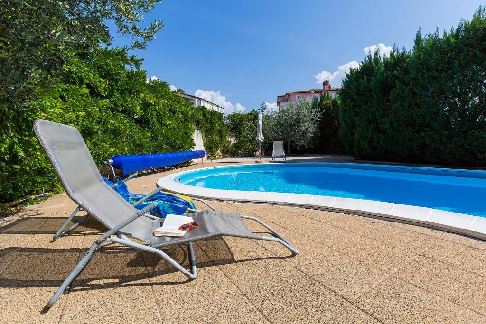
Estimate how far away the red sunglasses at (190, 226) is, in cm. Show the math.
Edge pixels: (179, 229), (198, 224)
Actual size: about 17.6 cm
Size in the image = sqrt((198 - 179)^2 + (229 - 224)^2) = 20 px
Focal length: about 240 px
Depth = focal length * actual size / size in the image = 240 * 17.6 / 20 = 211.2 cm
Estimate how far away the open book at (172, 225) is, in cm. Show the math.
Edge pixels: (152, 233), (197, 225)
Actual size: about 40.3 cm
Size in the image = sqrt((197 - 152)^2 + (233 - 225)^2) = 46 px
Depth = focal length * actual size / size in the image = 240 * 40.3 / 46 = 210.3 cm
